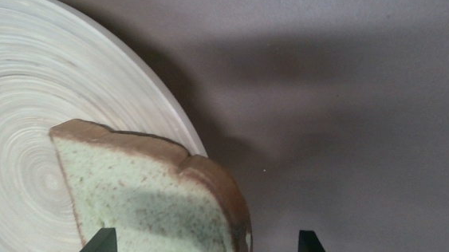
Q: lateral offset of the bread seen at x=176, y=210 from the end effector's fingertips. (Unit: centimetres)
Left: 1.9 centimeters
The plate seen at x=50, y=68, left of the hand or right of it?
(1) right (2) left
2
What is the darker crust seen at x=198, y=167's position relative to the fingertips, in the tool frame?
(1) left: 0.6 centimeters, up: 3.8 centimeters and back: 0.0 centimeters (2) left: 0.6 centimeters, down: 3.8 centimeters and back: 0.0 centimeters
1
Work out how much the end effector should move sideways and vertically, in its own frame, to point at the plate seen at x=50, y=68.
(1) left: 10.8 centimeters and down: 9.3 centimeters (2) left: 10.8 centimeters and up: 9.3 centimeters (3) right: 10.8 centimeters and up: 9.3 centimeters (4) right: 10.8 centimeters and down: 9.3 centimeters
2
